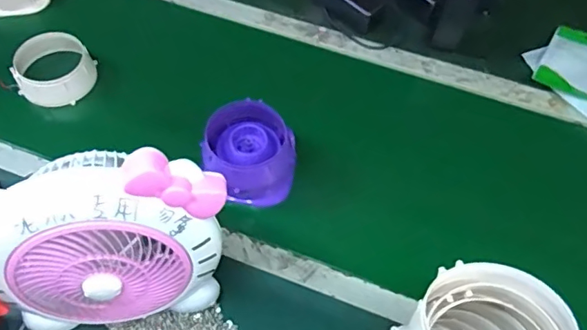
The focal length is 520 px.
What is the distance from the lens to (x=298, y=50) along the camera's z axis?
931 mm

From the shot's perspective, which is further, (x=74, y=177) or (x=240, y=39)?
(x=240, y=39)

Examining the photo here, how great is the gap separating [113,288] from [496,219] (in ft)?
1.924

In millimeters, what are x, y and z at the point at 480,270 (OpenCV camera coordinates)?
(157, 90, 445)

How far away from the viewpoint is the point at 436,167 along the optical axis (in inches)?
34.07

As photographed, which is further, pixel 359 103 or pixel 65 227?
pixel 359 103

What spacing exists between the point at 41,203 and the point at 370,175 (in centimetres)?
54.7

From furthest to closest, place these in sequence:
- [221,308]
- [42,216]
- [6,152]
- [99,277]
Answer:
1. [6,152]
2. [221,308]
3. [99,277]
4. [42,216]

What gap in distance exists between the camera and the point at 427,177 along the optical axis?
0.863 meters

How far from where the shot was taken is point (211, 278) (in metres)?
0.619

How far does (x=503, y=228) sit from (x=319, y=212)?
28.6cm

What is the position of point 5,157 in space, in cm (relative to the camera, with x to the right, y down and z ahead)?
(-44.1, -1.2, 76.4)

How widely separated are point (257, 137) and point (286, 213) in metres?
0.170

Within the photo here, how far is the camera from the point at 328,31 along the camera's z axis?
0.944 metres

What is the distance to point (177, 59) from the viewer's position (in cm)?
93.3

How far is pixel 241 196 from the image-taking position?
0.747 m

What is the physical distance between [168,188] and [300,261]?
10.97 inches

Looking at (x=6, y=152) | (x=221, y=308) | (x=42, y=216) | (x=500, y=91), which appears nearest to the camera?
(x=42, y=216)

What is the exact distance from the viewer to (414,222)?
846 mm

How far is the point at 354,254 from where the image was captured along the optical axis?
0.844 meters

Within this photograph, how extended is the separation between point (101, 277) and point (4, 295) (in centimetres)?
11.2

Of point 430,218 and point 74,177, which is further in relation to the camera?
point 430,218

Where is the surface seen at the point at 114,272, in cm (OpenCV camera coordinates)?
(-18.9, 11.3, 52.7)
